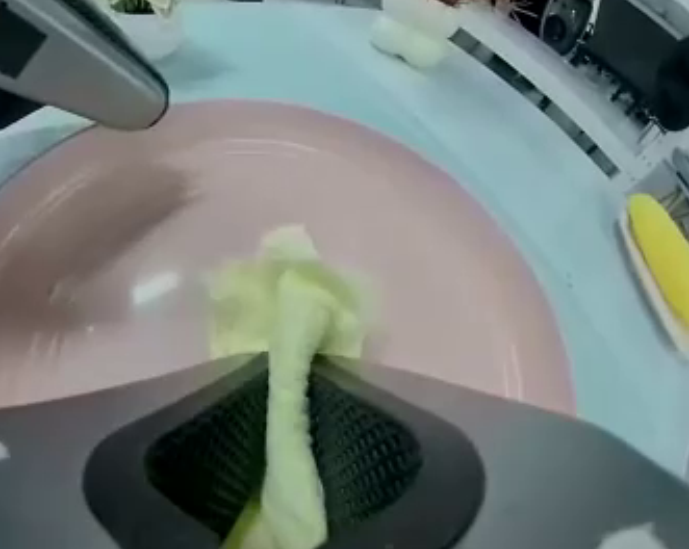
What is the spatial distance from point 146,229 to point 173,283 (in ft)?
0.094

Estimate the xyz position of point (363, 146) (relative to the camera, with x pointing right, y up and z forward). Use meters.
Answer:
(0.012, 0.069, 0.163)

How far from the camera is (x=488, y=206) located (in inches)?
8.97

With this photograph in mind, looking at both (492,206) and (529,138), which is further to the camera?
(529,138)

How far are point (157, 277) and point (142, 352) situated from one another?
32mm

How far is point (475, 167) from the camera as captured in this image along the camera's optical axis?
247 millimetres

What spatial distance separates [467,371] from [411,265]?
5.9 cm

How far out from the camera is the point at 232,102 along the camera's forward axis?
134 mm

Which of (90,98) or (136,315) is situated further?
(136,315)

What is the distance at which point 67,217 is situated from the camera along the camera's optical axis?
0.098 meters

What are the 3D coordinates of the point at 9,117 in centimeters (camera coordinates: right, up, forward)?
(-15.6, 6.4, 8.3)

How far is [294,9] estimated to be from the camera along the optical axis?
0.966 feet

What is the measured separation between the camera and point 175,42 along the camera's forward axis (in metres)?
0.170

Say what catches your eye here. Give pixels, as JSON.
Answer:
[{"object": "yellow dish", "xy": [673, 258]}, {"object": "twisted yellow cloth", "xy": [288, 292]}]

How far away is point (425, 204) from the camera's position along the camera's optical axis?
0.172 m

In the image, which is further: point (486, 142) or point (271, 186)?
point (486, 142)

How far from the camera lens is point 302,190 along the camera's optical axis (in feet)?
0.531

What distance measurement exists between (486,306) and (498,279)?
0.60 inches
